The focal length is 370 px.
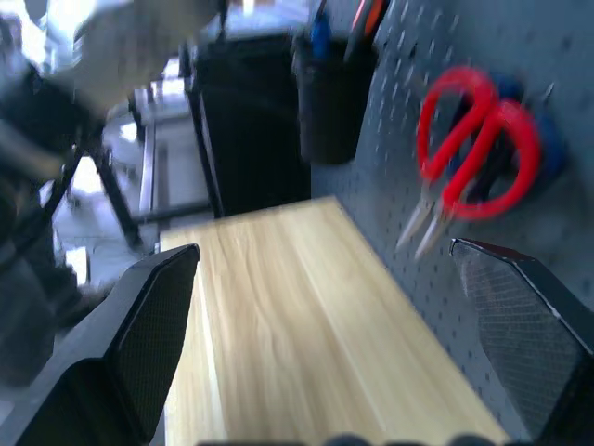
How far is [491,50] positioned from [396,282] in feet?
0.930

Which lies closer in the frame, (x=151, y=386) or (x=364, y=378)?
(x=151, y=386)

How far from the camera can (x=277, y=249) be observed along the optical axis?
1.621 feet

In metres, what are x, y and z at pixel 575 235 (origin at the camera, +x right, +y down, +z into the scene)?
(0.162, 0.007, 0.208)

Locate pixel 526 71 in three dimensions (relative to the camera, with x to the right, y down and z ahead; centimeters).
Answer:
(13.8, -9.0, 21.4)

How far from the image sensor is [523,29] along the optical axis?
211mm

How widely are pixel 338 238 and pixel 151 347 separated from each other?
445 millimetres

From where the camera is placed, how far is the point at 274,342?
38.4 cm

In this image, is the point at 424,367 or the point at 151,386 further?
the point at 424,367

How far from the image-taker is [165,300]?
0.263 feet

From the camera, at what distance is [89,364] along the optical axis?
0.194 feet

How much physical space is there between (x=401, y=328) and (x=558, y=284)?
1.116 feet

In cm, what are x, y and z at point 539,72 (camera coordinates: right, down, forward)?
(14.1, -8.6, 20.7)

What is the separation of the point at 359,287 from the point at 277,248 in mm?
123

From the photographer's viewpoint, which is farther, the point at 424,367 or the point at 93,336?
the point at 424,367

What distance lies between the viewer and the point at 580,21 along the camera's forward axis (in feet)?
0.600

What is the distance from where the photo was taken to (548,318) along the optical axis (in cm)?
6.6

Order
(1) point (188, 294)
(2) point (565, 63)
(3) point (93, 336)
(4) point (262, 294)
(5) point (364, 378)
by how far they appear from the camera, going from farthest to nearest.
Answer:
(4) point (262, 294) > (5) point (364, 378) > (2) point (565, 63) > (1) point (188, 294) > (3) point (93, 336)

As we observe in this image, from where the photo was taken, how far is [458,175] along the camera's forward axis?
0.235 meters

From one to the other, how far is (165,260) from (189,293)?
0.017 meters

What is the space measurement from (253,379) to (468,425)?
0.643ft

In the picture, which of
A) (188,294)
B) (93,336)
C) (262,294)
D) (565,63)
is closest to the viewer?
(93,336)

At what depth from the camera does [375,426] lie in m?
0.316
